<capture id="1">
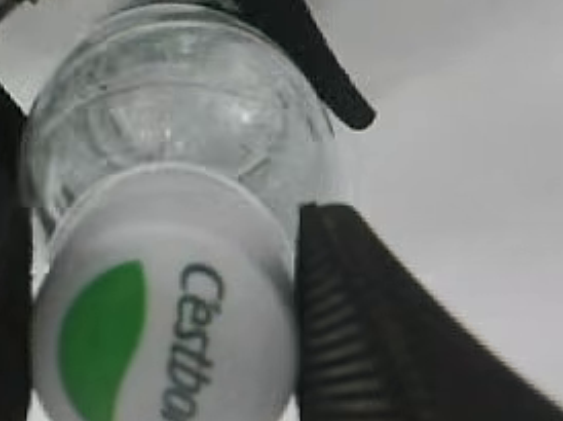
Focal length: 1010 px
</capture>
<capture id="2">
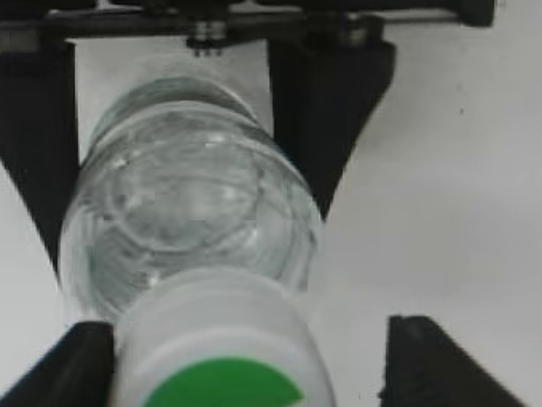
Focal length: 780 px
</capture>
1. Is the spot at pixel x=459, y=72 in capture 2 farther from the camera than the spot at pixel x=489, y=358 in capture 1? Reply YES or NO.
YES
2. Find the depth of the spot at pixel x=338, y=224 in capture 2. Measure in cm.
~30.7 centimeters
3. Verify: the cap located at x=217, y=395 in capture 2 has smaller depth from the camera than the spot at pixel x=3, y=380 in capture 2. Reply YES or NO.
YES
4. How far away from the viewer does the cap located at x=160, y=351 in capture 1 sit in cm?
~11.8 centimeters
